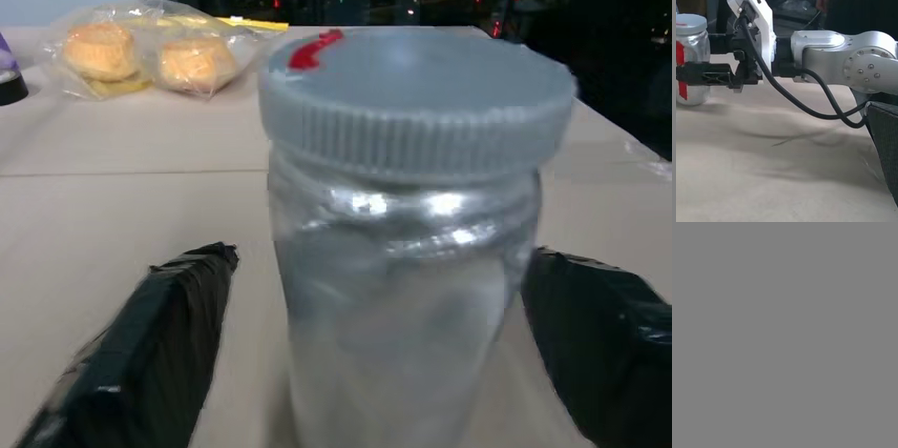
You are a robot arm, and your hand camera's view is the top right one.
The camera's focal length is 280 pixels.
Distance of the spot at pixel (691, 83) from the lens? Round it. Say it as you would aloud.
thirty-two centimetres

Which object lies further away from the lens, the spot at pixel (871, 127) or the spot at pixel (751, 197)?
the spot at pixel (751, 197)

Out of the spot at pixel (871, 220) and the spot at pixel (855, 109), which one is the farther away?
the spot at pixel (855, 109)

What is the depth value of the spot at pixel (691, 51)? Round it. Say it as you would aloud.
thirty-two centimetres

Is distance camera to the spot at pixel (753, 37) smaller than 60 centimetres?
yes

